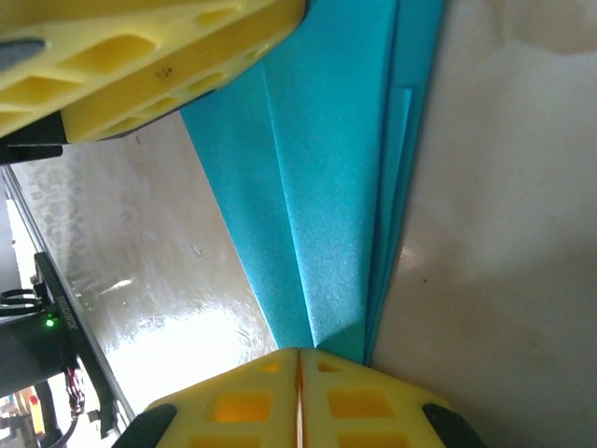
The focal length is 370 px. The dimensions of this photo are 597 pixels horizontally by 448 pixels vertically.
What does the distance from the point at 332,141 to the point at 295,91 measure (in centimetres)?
1.5

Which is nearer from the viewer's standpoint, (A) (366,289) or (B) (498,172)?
(B) (498,172)

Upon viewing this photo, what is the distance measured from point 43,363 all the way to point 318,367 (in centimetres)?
34.3

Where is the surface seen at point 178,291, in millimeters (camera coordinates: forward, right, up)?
(152, -50, -26)

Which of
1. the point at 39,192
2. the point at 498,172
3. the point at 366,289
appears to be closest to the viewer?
the point at 498,172

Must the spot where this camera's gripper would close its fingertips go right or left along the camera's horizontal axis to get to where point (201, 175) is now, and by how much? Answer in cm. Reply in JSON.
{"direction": "left", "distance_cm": 3.2}

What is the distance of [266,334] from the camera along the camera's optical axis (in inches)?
4.37

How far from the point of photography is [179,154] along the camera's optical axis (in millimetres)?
127

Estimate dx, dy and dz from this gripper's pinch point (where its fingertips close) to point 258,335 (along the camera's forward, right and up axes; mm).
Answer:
(21, -13, 2)

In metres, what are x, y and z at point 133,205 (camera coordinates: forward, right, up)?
(0.169, -0.076, 0.010)

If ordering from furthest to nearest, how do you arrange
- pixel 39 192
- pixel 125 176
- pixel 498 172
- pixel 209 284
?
pixel 39 192, pixel 125 176, pixel 209 284, pixel 498 172

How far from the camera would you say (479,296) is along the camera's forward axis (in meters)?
0.061

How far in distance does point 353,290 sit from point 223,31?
0.192 feet

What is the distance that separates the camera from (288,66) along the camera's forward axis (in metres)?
0.079

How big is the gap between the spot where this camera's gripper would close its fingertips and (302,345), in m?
0.005

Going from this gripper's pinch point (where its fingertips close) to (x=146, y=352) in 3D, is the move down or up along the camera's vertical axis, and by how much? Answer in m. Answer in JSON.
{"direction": "down", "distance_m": 0.033}

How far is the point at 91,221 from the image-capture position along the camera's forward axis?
8.96 inches

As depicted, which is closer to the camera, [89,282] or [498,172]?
[498,172]

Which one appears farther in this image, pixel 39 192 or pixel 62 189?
pixel 39 192

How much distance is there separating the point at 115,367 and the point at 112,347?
0.056ft

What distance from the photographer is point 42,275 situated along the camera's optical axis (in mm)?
373

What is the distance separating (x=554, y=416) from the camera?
57 mm

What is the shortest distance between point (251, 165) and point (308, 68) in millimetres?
31

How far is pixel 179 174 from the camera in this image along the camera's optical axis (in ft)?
0.427

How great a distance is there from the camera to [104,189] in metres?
0.195

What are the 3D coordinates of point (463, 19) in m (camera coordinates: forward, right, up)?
(0.055, 0.025, 0.031)

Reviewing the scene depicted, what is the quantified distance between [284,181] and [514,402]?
0.207 feet
